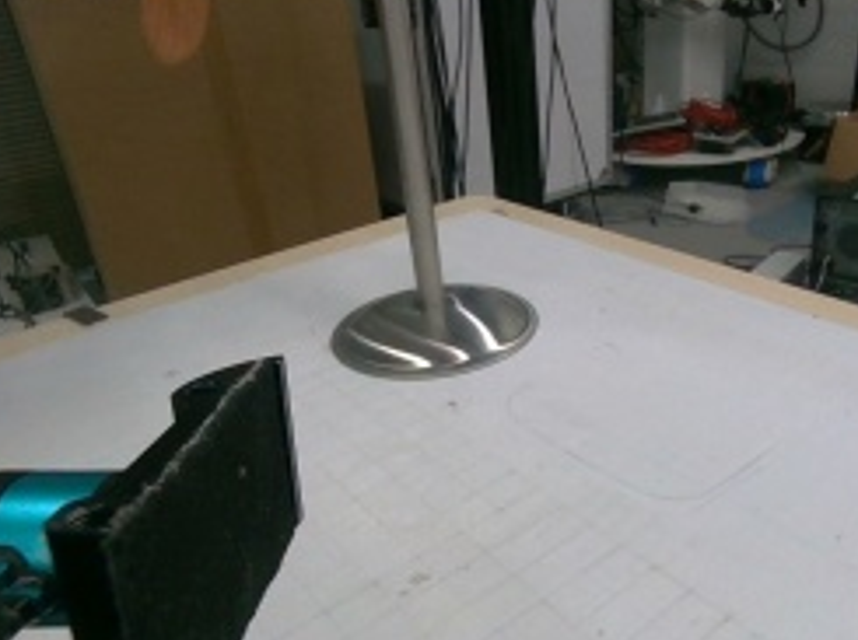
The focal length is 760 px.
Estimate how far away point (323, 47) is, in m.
1.916
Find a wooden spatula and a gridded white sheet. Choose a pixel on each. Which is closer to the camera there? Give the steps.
Wooden spatula: pixel (166, 12), depth ≈ 44.4 cm
Gridded white sheet: pixel (607, 592), depth ≈ 31.9 cm
Depths: 31.9 < 44.4
Closer to the camera: gridded white sheet
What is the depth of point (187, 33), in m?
0.455
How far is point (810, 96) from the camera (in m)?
3.409
